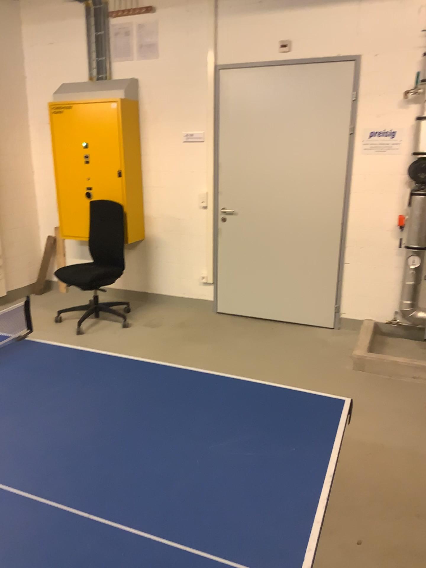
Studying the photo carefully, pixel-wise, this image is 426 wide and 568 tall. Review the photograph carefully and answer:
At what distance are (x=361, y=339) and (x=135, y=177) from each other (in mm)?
2589

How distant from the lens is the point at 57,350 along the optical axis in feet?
6.15

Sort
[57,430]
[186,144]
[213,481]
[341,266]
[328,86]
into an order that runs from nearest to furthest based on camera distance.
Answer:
[213,481]
[57,430]
[328,86]
[341,266]
[186,144]

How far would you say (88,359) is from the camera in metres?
1.80

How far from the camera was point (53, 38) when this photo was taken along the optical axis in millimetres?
4672

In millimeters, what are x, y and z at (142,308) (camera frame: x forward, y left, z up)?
(4711, 701, -307)

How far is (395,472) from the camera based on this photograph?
232 centimetres

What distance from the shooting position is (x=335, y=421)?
1395 mm

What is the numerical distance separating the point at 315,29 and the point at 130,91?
1715 millimetres

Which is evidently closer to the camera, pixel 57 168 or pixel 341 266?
pixel 341 266

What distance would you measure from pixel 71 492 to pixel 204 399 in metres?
0.53

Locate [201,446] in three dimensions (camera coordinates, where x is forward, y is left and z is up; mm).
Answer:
(1280, 28, -457)

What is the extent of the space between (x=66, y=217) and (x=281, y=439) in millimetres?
3892

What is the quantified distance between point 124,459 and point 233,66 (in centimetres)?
363

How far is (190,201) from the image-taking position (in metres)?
4.48

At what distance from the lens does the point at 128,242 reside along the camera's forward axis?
15.8ft

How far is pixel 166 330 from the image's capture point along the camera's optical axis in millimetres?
4219

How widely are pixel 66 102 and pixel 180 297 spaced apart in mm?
2144

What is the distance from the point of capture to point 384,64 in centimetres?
358

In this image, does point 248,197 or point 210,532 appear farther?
point 248,197

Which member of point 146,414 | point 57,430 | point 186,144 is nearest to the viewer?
point 57,430

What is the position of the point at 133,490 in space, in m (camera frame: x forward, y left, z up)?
(1.11, 0.19, -0.50)

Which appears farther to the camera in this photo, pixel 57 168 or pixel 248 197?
pixel 57 168
